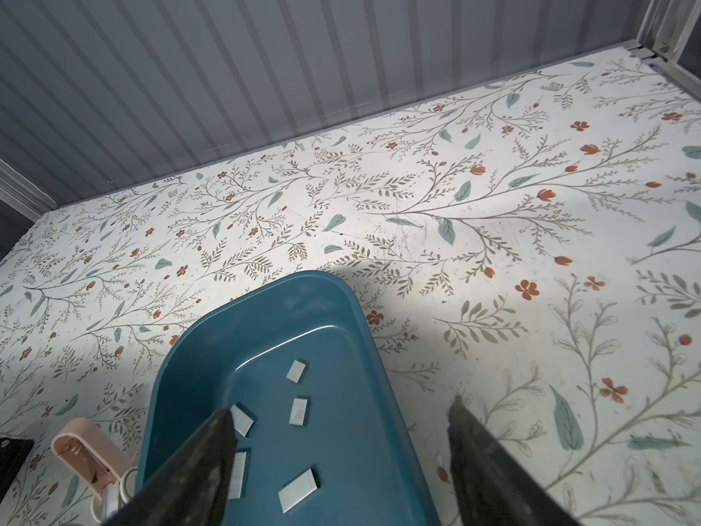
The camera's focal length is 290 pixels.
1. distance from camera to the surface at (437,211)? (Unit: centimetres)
The surface at (437,211) sits about 32.1 cm away.
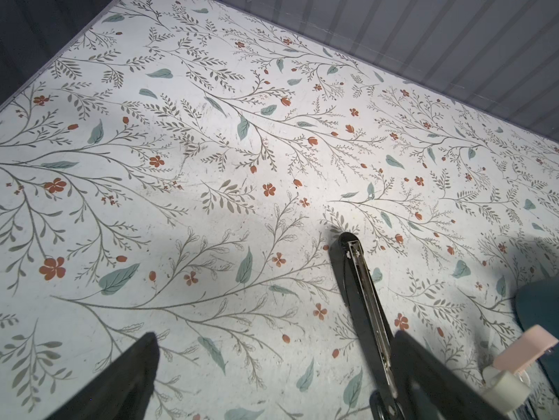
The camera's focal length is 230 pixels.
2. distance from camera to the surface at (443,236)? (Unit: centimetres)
The surface at (443,236) sits about 32.3 cm away.
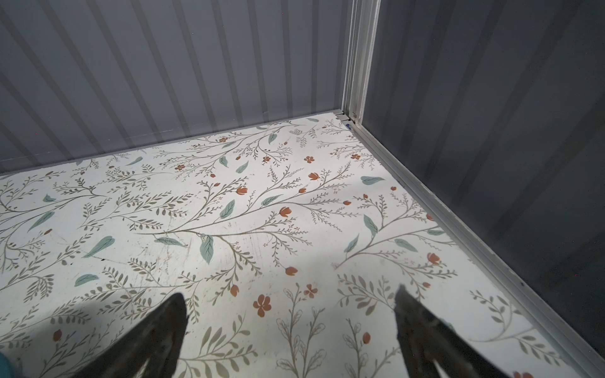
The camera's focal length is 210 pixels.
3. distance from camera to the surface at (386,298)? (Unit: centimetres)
The surface at (386,298) sits about 19.2 cm away.
